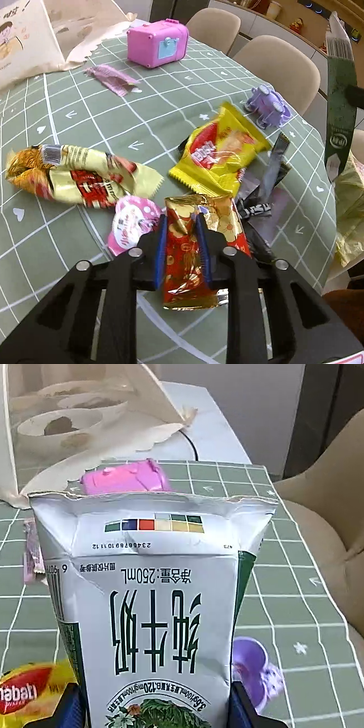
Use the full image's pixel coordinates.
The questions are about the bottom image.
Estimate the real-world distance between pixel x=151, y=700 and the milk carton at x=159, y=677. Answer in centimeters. Straight line: 0.8 cm.
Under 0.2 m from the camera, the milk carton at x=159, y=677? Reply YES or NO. YES
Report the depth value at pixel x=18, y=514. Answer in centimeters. The camera is 44.0 cm from pixel x=18, y=514.
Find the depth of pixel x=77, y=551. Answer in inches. Pixel x=77, y=551 sits about 4.0 in away.
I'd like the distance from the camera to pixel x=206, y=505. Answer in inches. Close to 4.6 in.
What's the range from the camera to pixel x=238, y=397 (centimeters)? That's 187.2 cm.
